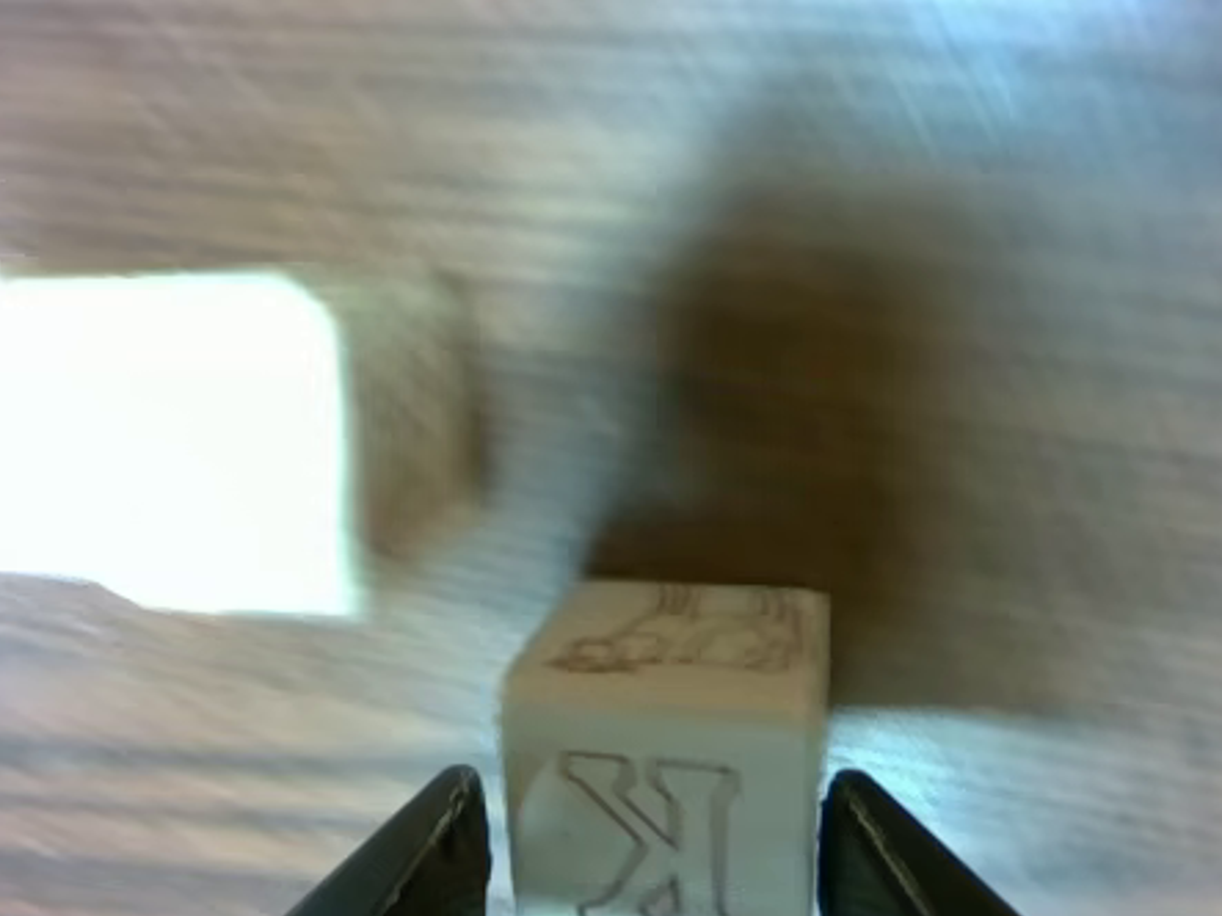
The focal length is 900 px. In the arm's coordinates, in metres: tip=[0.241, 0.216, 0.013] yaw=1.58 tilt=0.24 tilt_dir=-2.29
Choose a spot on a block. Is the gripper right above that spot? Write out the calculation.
Block: pixel (666, 685)
Where the gripper would land: (647, 818)
Offset right in the image: about 0.002 m
Offset up in the image: about 0.019 m
Image right, in the arm's axes = (cos(yaw), sin(yaw)) = (cos(1.58), sin(1.58)) = (-0.009, 1.000)
Image up, in the arm's axes = (-sin(yaw), cos(yaw)) = (-1.000, -0.009)
Move = offset right * image right + offset up * image up = 0.002 * (-0.009, 1.000) + 0.019 * (-1.000, -0.009) = (-0.019, 0.002) m
Target = tip + move = (0.241, 0.216) + (-0.019, 0.002) = (0.222, 0.218) m
Length of the move = sqrt((-0.019)^2 + 0.002^2) = 0.019 m
Lined up (within 0.02 m)? 0.019 < 0.02, so yes
